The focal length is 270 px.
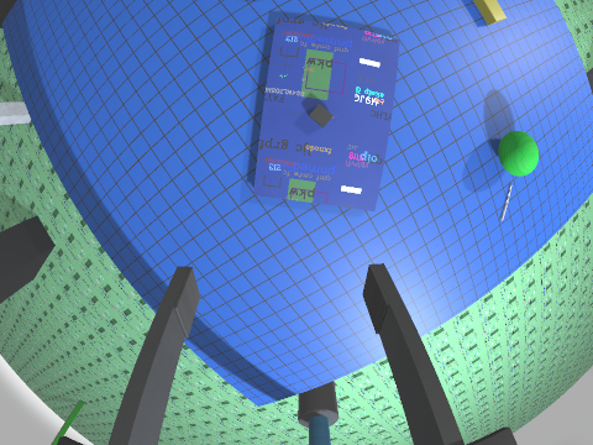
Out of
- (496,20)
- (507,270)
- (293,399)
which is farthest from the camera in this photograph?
(293,399)

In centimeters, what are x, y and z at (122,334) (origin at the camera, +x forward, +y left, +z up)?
(127.8, 103.8, -67.4)

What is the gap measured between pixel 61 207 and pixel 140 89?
4.170 feet

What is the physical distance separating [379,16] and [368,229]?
0.294m

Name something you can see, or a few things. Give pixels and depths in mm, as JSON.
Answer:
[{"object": "block", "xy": [320, 115], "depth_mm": 288}, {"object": "ball", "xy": [518, 153], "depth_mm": 268}, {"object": "book", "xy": [347, 93], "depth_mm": 291}]

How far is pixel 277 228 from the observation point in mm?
358

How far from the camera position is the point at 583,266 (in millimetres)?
1172

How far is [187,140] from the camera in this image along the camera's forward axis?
1.053 feet

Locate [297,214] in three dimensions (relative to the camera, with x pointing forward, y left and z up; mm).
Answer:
(353, -1, 11)

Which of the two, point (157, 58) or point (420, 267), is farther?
point (420, 267)

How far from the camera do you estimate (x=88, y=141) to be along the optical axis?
315 millimetres

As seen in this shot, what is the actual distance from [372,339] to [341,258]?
0.172 m

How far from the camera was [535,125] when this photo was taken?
0.998 ft

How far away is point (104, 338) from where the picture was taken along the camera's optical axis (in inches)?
51.22

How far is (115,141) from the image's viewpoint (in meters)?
0.317

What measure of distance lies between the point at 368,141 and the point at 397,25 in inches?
6.83

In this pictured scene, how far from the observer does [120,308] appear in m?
1.216

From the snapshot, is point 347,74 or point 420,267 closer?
point 347,74
